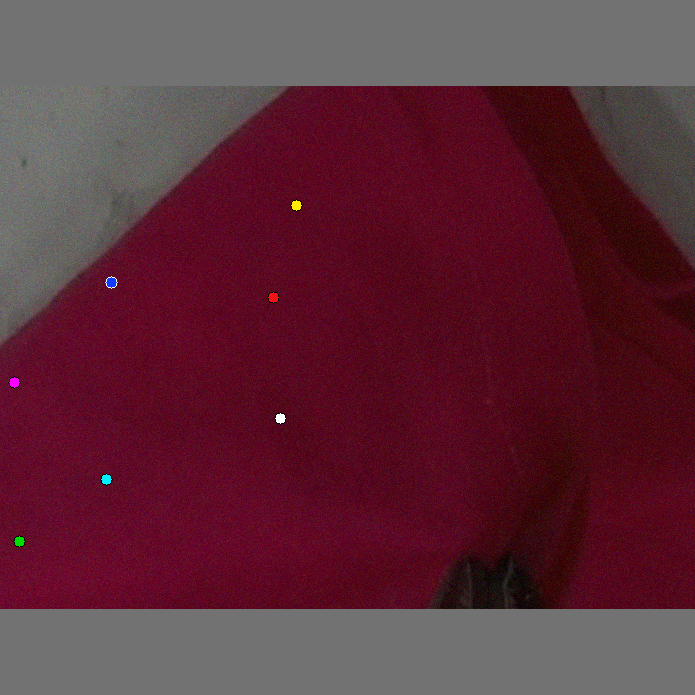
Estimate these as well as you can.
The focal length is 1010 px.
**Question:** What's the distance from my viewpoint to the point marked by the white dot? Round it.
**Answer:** Roughly 8in from the viewpoint.

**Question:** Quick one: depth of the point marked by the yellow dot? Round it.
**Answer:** Estimated at 8in.

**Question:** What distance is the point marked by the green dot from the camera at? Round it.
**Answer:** Maybe 10in.

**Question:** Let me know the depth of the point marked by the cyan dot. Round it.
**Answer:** 9in or so.

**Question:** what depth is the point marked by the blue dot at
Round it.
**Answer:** I'd say 9in.

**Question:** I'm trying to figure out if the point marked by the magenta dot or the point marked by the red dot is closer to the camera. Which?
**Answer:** Going with the point marked by the red dot.

